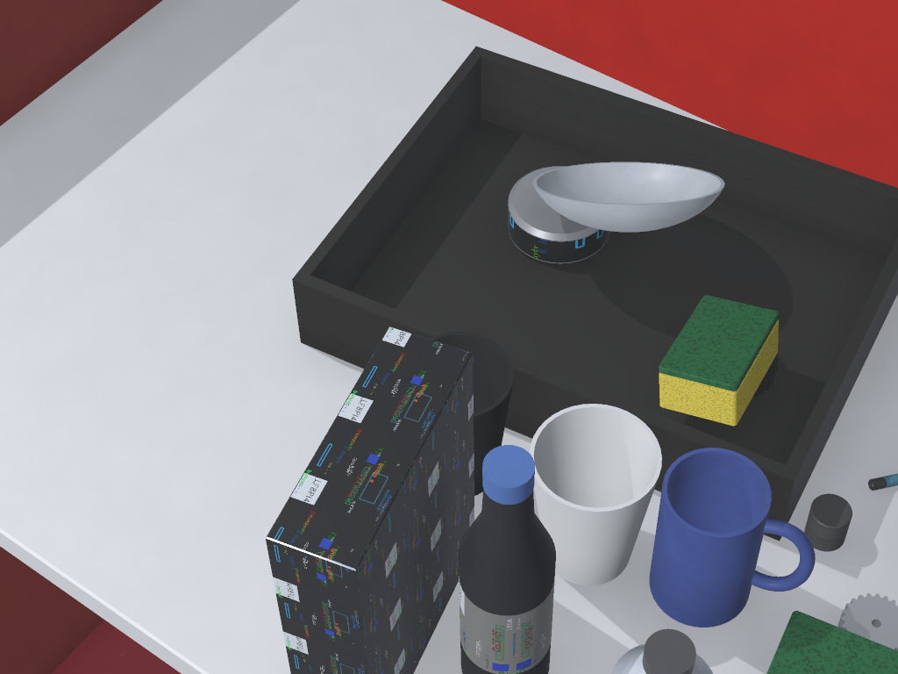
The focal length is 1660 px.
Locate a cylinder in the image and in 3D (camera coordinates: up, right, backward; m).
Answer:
[828,522], at (-0.129, 0.264, -1.153)

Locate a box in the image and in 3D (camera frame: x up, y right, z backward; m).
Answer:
(380, 515), at (-0.101, -0.039, -0.937)

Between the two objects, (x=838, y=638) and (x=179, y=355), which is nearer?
(x=838, y=638)

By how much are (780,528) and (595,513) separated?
0.395ft

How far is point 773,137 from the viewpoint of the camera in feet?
5.31

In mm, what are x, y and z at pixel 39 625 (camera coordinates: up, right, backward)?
(-333, -473, -1915)

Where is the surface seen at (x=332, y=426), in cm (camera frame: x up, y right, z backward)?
(-5.3, -6.9, -97.7)

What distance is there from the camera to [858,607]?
1.12 meters

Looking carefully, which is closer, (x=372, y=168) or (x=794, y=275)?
(x=794, y=275)

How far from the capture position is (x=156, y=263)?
1363 millimetres

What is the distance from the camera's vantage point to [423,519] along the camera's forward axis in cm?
101.9

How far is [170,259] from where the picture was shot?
4.481ft

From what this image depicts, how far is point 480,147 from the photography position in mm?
1439

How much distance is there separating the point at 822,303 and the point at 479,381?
1.017 feet

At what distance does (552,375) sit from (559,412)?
7.3 cm

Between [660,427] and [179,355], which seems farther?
[179,355]

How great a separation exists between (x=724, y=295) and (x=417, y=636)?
40.5cm

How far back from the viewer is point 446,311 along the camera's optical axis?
132.1 cm

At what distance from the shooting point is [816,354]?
4.220 feet
